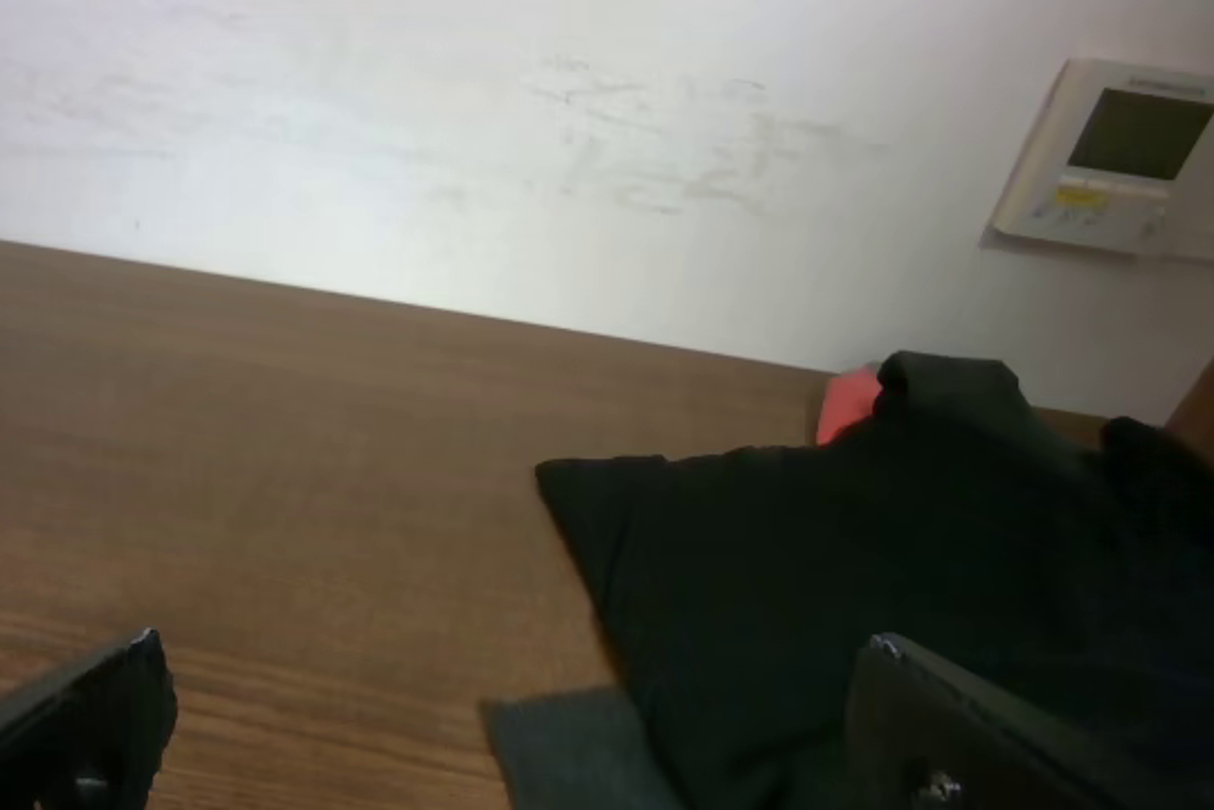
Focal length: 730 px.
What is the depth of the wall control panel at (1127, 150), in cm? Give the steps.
True span ≈ 13.4 cm
Edges: (1113, 250), (1140, 68)
Span in pixels = √((1140 - 1113)² + (250 - 68)²) = 184 px
Distance from the camera = focal length · true span / span in pixels = 730 · 13.4 / 184 = 53.2 cm
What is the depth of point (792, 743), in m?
0.29
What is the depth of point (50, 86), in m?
0.57
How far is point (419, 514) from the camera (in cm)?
39.3
